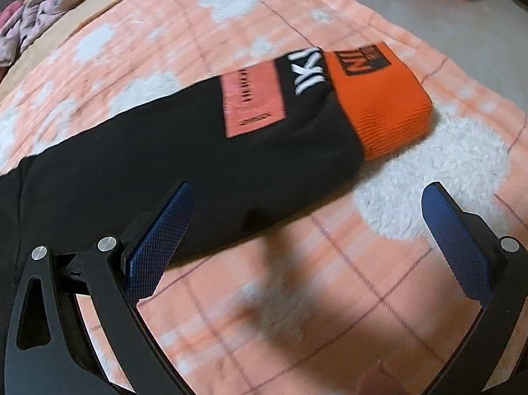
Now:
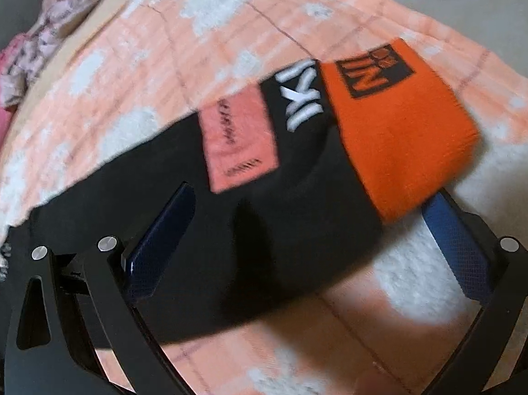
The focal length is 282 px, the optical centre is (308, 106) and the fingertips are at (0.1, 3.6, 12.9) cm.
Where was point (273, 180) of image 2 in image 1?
[279, 129]
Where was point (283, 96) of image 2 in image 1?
[293, 70]
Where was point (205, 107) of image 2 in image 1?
[226, 73]
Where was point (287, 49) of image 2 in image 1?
[295, 40]
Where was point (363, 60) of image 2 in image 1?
[354, 53]
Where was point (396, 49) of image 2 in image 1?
[379, 48]
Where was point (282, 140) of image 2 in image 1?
[290, 100]
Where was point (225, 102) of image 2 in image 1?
[244, 71]
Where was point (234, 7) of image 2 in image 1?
[250, 4]
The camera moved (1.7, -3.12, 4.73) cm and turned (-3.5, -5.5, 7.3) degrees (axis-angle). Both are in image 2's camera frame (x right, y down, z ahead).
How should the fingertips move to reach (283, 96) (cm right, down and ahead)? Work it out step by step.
Match in image 1: (293, 70)
Lens distortion: small
Corrected for the turn = (293, 70) rotated by (3.5, 5.5, -7.3) degrees = (314, 53)
Disparity in y = 53 − 96 = -43 px
Pixels from centre = 53 − 106 = -53 px
Depth = (focal length × move down − pixels from centre × move ahead) / disparity = (282 × (-3.12) − (-53) × 4.73) / (-43) = (-879.84 − (-250.69)) / (-43) = -629.15 / (-43) = 14.6 cm
Right of the camera = (x − centre x) × depth / focal length = (283 − 308) × 14.6 / 282 = -1.3 cm
Down from the camera = (y − centre y) × depth / focal length = (96 − 106) × 14.6 / 282 = -0.5 cm
Offset = (right, down, depth) − fingertips = (-1.3, -0.5, 14.6) − (0.1, 3.6, 12.9) = (-1.4, -4.1, 1.7) cm
Would closing now pinch that exact spot? no
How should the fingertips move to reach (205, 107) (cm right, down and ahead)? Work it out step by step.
Match in image 1: (226, 73)
Lens distortion: small
Corrected for the turn = (226, 73) rotated by (3.5, 5.5, -7.3) degrees = (250, 65)
Disparity in x = 250 − 205 = 45 px
Pixels from centre = 250 − 308 = -58 px
Depth = (focal length × move right − pixels from centre × move ahead) / disparity = (282 × 1.7 − (-58) × 4.73) / 45 = (479.4 − (-274.34)) / 45 = 753.74 / 45 = 16.7 cm
Right of the camera ≈ -6.4 cm
Down from the camera ≈ 0.0 cm
Offset = (right, down, depth) − fingertips = (-6.4, 0.0, 16.7) − (0.1, 3.6, 12.9) = (-6.5, -3.6, 3.8) cm
Would closing now pinch that exact spot? no
